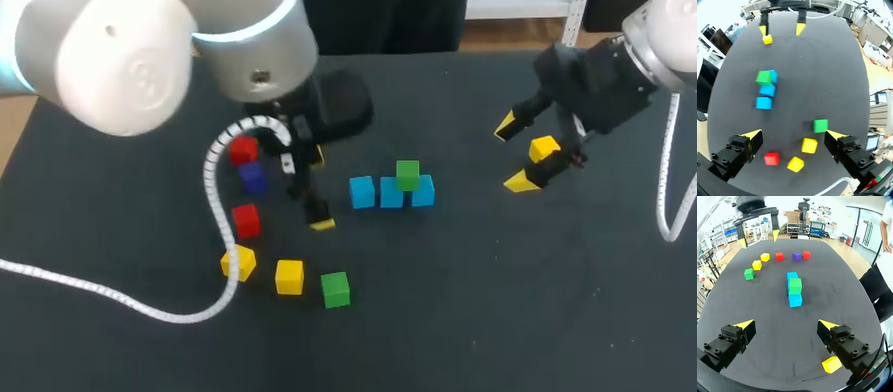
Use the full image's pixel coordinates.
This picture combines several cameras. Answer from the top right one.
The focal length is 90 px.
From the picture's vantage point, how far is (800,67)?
0.862 ft

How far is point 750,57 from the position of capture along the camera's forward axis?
29.1 centimetres

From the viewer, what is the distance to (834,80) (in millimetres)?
246

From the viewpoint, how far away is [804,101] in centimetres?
23.7

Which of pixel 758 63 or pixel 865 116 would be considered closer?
pixel 865 116

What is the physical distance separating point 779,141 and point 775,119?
6.6cm

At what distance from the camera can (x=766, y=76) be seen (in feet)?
0.650

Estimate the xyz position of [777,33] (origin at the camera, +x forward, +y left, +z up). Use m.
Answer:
(0.316, 0.082, 0.304)

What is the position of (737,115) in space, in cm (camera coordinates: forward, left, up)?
(23.9, 19.5, -5.8)

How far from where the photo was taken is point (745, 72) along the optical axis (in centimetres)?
27.5

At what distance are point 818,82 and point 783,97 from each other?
4.44 inches

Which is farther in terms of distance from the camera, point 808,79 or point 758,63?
point 758,63

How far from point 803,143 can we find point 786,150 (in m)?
0.058

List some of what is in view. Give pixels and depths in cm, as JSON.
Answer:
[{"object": "loose green cube", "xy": [820, 126], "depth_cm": 19.1}, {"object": "red cube", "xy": [771, 158], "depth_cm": 18.0}]

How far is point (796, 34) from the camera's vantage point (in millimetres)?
175

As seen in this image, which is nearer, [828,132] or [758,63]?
[828,132]

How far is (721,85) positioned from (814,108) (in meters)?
0.392

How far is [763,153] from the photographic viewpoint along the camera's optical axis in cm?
20.8
